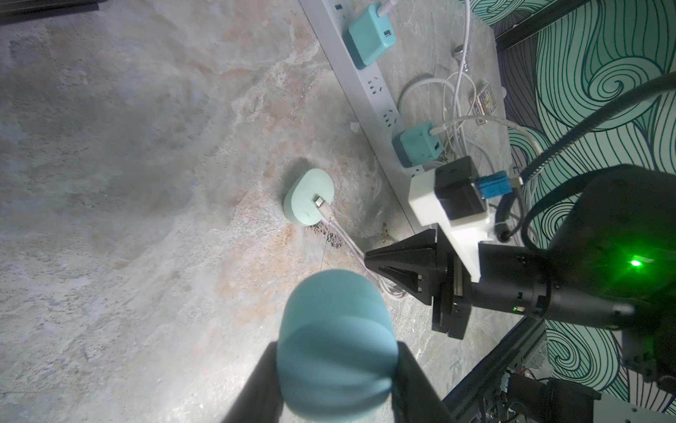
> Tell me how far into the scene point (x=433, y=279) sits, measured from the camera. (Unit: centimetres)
21.6
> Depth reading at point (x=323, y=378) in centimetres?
7.5
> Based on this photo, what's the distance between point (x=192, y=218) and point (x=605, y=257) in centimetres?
29.2
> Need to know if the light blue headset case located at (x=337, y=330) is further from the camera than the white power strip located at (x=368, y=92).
Nope
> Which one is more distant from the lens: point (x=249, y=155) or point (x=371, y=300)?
point (x=249, y=155)
